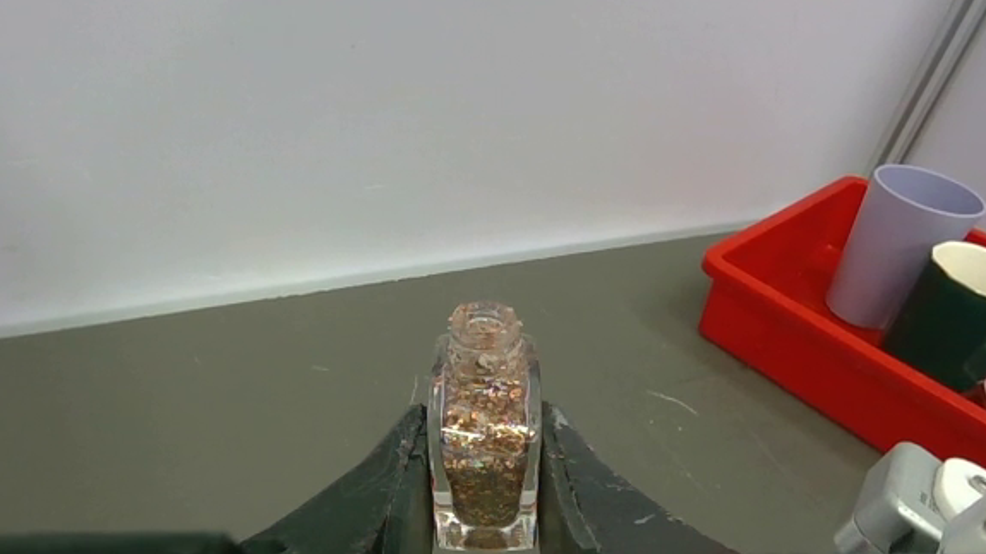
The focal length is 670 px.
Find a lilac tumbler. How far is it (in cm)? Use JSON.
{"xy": [899, 240], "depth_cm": 54.4}
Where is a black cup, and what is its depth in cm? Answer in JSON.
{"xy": [962, 318], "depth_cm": 47.6}
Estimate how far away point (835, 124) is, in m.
0.754
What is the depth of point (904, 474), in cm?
18.1
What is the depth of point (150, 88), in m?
0.450
